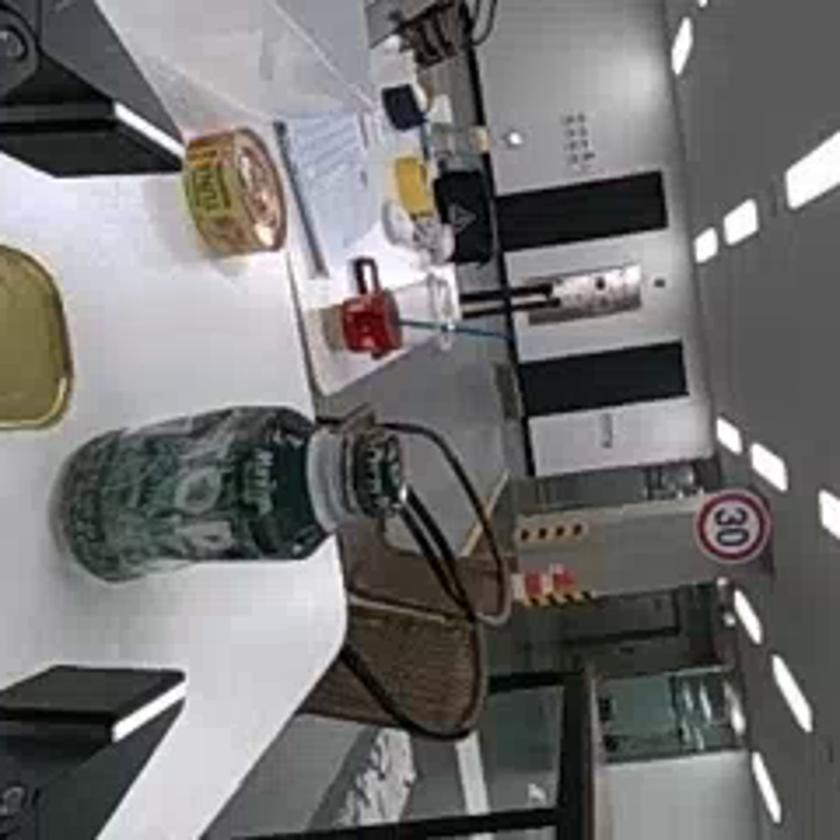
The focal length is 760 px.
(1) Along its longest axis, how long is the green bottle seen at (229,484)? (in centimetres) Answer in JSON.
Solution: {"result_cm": 13.7}
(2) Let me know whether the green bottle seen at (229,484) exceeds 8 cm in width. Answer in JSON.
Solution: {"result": false}
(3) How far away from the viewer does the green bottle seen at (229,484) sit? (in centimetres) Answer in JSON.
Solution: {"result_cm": 29.3}
